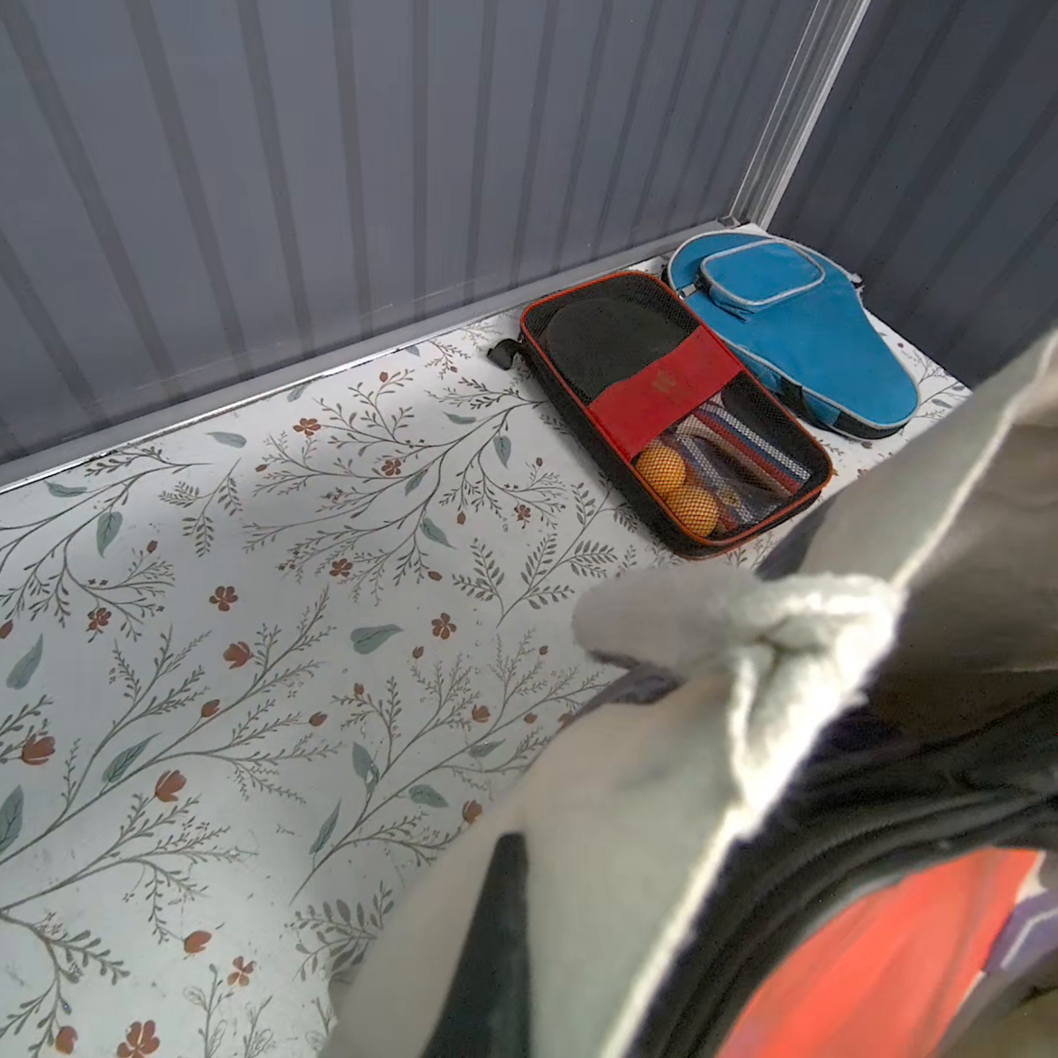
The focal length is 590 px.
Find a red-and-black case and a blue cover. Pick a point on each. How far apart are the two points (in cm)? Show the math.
Red-and-black case: at (637, 288), depth ≈ 56.8 cm
Blue cover: at (766, 292), depth ≈ 58.8 cm
Difference across the image ≈ 13.2 cm
Depth difference = 58.8 - 56.8 = 2.0 cm
Distance = √(difference across the image² + depth difference²) = √(13.2² + 2.0²) = 13.4 cm
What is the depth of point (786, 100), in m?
0.665
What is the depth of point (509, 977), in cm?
6.6
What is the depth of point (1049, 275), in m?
0.571
